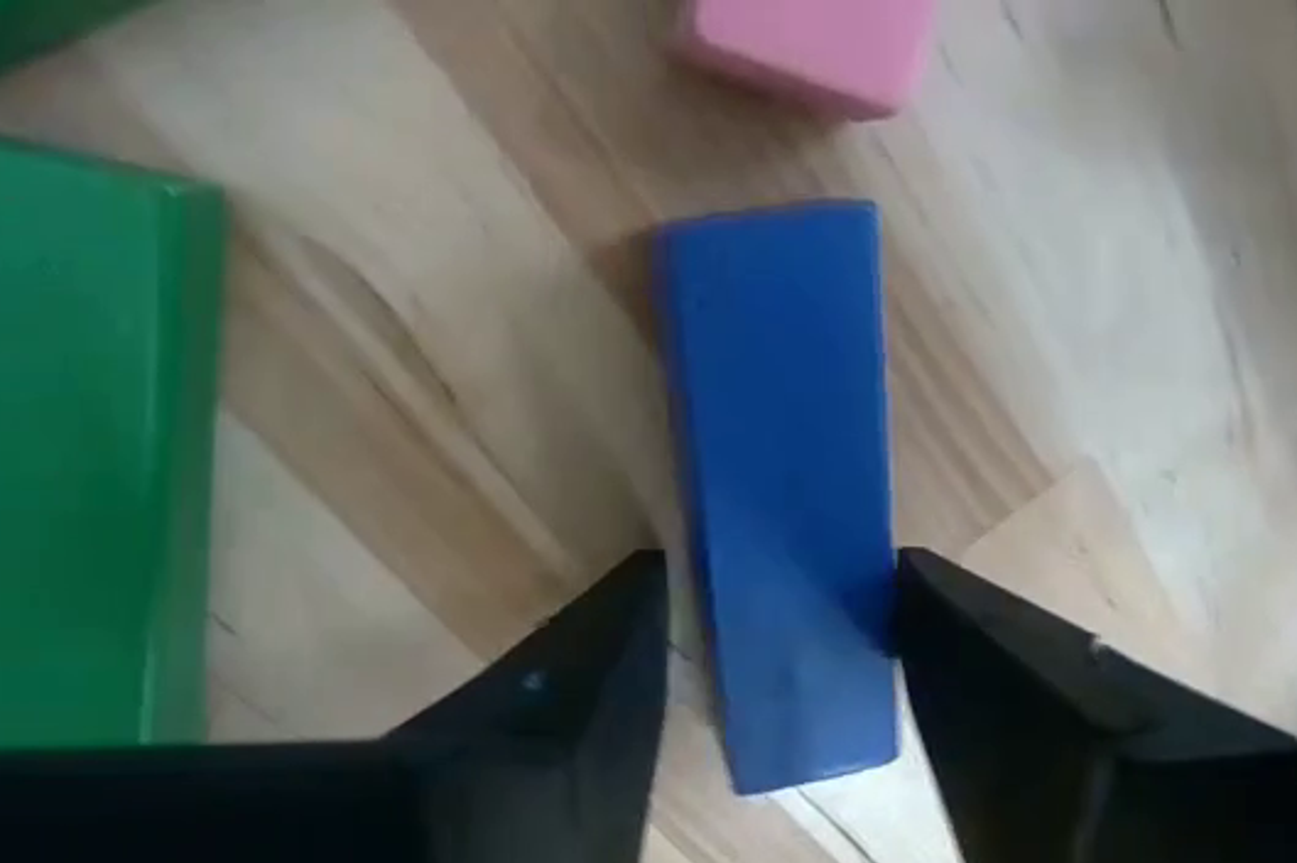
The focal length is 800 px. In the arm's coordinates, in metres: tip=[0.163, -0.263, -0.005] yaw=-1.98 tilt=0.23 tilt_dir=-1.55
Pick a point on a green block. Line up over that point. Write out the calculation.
Green block: at (57, 420)
Where the gripper would land: (800, 577)
Error right in the image ≈ -0.080 m
Error up in the image ≈ 0.027 m
Image right, in the arm's axes = (cos(yaw), sin(yaw)) = (cos(-1.98), sin(-1.98)) = (-0.398, -0.917)
Image up, in the arm's axes = (-sin(yaw), cos(yaw)) = (0.917, -0.398)
Move = error right · image right + error up · image up = -0.080 · (-0.398, -0.917) + 0.027 · (0.917, -0.398) = (0.057, 0.063) m
New position = tip + move = (0.163, -0.263) + (0.057, 0.063) = (0.220, -0.200) m
Length of the move = √(0.057² + 0.063²) = 0.085 m
Lined up to begin with (within 0.02 m)? 0.085 ≥ 0.02, so no
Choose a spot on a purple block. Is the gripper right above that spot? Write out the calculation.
Purple block: at (775, 491)
Where the gripper would land: (800, 577)
Error right in the image ≈ -0.007 m
Error up in the image ≈ 0.016 m
Image right, in the arm's axes = (cos(yaw), sin(yaw)) = (cos(-1.98), sin(-1.98)) = (-0.398, -0.917)
Image up, in the arm's axes = (-sin(yaw), cos(yaw)) = (0.917, -0.398)
Move = error right · image right + error up · image up = -0.007 · (-0.398, -0.917) + 0.016 · (0.917, -0.398) = (0.017, 0.000) m
New position = tip + move = (0.163, -0.263) + (0.017, 0.000) = (0.180, -0.263) m
Length of the move = √(0.017² + 0.000²) = 0.017 m
Lined up (within 0.02 m)? 0.017 < 0.02, so yes
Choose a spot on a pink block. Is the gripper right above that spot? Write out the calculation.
Pink block: at (810, 50)
Where the gripper would land: (800, 577)
Error right in the image ≈ -0.002 m
Error up in the image ≈ 0.066 m
Image right, in the arm's axes = (cos(yaw), sin(yaw)) = (cos(-1.98), sin(-1.98)) = (-0.398, -0.917)
Image up, in the arm's axes = (-sin(yaw), cos(yaw)) = (0.917, -0.398)
Move = error right · image right + error up · image up = -0.002 · (-0.398, -0.917) + 0.066 · (0.917, -0.398) = (0.061, -0.024) m
New position = tip + move = (0.163, -0.263) + (0.061, -0.024) = (0.224, -0.287) m
Length of the move = √(0.061² + (-0.024)²) = 0.066 m
Lined up (within 0.02 m)? 0.066 ≥ 0.02, so no
